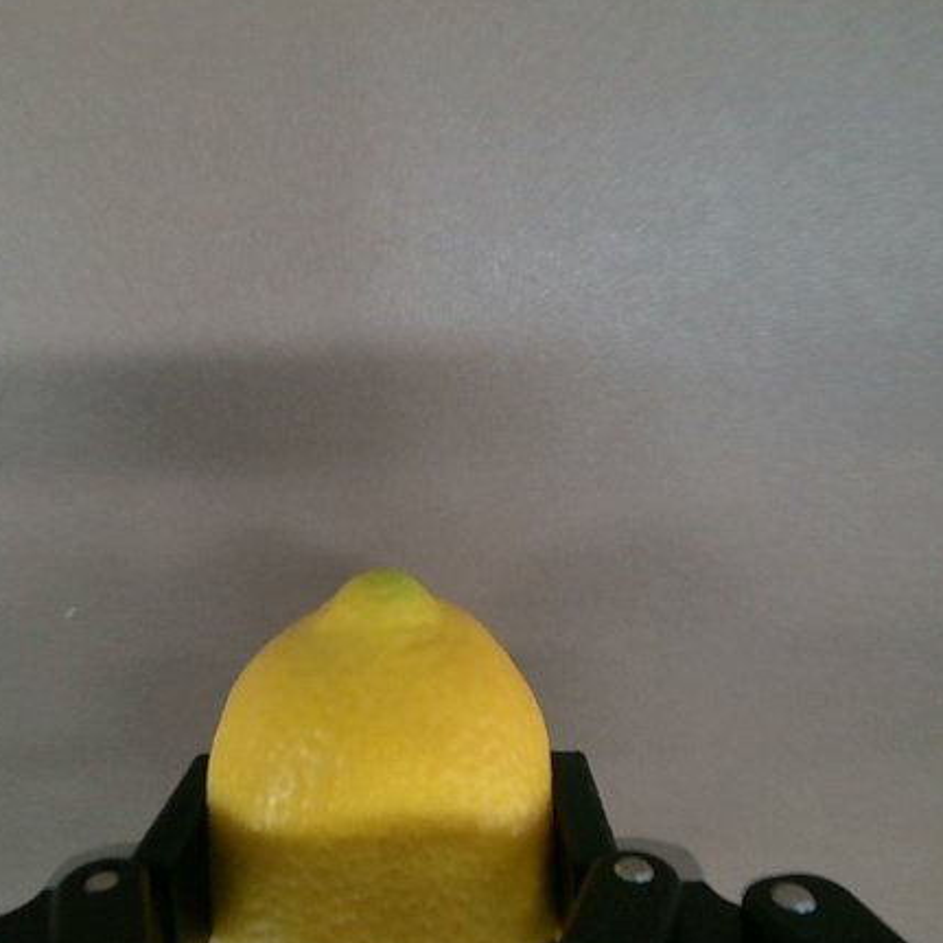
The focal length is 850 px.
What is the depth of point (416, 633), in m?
0.139
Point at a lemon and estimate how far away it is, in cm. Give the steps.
Position in the image: (379, 779)
Endpoints: (208, 787), (550, 787)
Size in the image = 550 − 208 = 342 px
Actual size ≈ 5.3 cm
Depth = focal length × actual size ÷ size in the image = 850 × 5.3 ÷ 342 = 13.2 cm
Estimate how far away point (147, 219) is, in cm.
19.7
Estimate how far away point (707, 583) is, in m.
0.210
